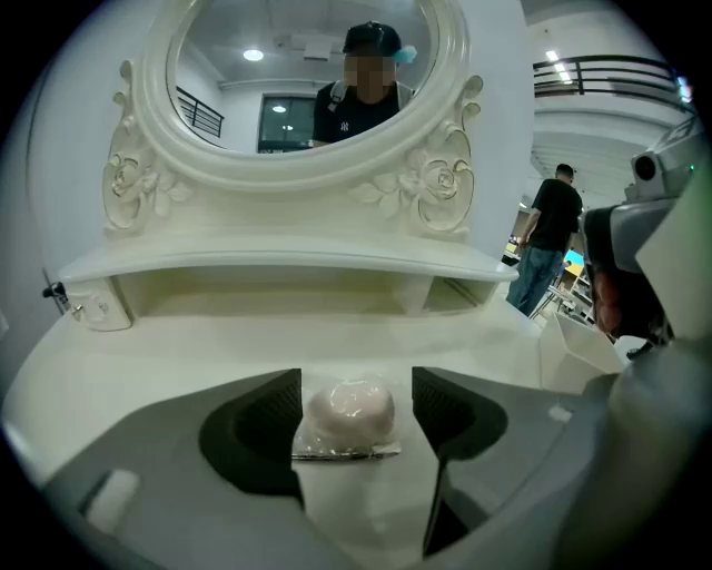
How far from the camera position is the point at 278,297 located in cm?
22.0

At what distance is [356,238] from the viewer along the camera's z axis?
0.205 meters

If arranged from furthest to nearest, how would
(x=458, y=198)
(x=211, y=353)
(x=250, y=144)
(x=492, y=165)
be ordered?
(x=492, y=165) → (x=458, y=198) → (x=250, y=144) → (x=211, y=353)

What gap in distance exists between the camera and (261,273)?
22.9 cm

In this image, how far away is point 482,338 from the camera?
7.87 inches

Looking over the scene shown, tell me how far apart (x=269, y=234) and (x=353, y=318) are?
14.2 cm

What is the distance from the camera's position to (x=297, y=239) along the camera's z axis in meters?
0.164

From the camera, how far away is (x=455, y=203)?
25.2 cm

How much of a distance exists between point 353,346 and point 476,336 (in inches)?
6.91

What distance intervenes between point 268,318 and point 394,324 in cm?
15.4

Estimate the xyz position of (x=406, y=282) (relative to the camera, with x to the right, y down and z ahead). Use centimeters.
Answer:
(6.6, -0.7, 21.9)

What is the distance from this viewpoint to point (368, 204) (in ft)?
0.760

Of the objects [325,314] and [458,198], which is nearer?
[325,314]

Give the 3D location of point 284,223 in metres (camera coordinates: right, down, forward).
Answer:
(-0.103, -0.090, 0.217)

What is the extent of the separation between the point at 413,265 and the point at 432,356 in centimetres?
10.3

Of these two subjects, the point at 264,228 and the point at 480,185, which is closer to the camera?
the point at 264,228

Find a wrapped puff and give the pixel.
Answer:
(350,413)

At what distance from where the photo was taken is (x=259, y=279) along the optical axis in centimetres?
23.4
